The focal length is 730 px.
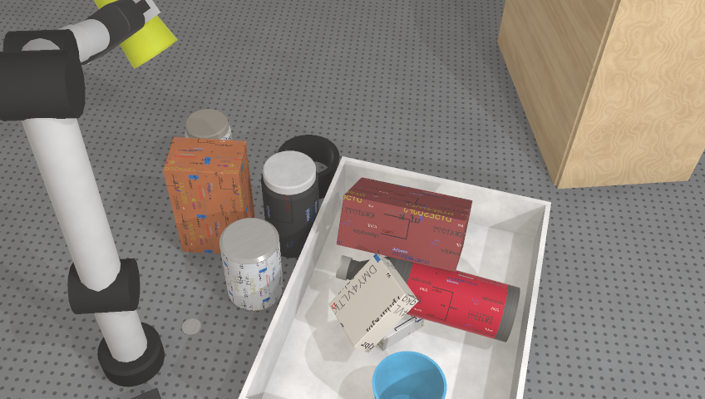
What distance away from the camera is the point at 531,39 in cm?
119.4

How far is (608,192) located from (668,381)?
32.1cm

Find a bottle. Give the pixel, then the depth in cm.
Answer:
(452, 297), 88.1 cm

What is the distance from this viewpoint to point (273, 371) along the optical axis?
90.8cm

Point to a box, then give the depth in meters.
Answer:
(207, 189), 0.934 meters

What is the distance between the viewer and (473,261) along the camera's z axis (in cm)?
103.0

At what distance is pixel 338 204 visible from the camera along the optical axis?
108.0 centimetres

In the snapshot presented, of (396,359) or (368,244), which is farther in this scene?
(368,244)

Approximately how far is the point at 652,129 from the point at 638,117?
0.124 feet

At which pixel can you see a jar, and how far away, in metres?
[290,199], 0.934 metres

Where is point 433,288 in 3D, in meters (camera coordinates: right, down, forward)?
(0.098, 0.108, 0.885)

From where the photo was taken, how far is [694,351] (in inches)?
37.16

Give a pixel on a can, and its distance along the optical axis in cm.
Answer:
(252, 263), 89.1 cm

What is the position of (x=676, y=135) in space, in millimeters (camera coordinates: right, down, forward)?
(472, -93, 1071)

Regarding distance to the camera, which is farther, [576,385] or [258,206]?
[258,206]

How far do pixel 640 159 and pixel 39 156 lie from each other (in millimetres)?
840

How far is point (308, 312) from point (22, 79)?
0.495 m

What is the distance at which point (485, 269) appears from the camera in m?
1.020

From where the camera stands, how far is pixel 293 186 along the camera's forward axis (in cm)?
92.4

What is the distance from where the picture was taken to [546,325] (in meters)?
0.965
